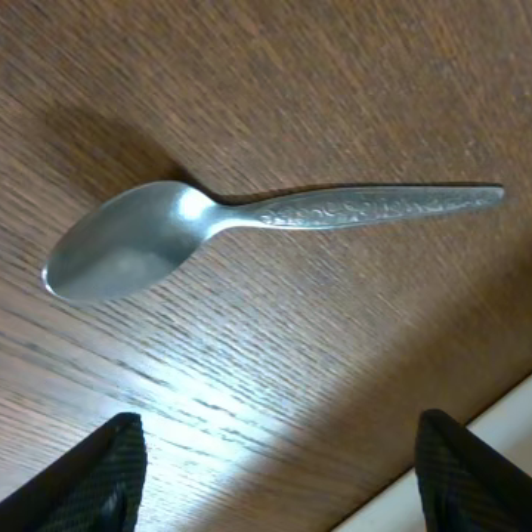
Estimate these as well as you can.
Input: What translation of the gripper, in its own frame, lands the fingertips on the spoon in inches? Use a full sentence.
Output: To touch the spoon, the robot must shift its gripper 1.4 inches left, 1.1 inches up and 1.4 inches forward.
